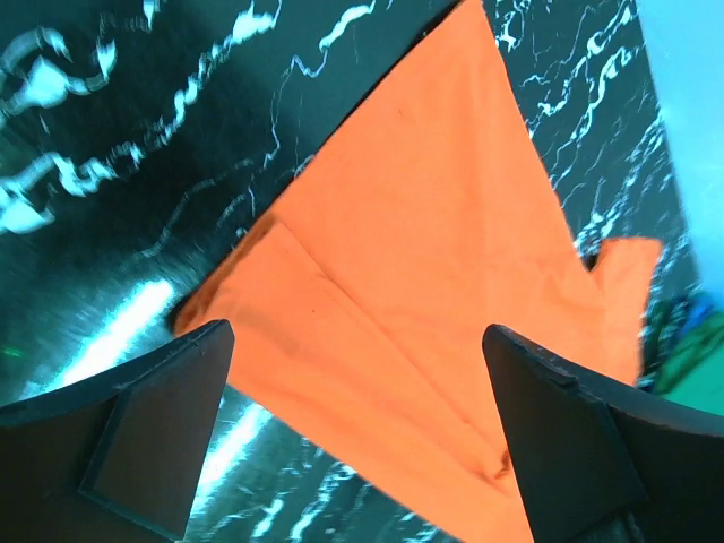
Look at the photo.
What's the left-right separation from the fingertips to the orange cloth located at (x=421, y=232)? 4.6 cm right
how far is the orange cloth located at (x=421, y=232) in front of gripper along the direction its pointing around 17.1 cm
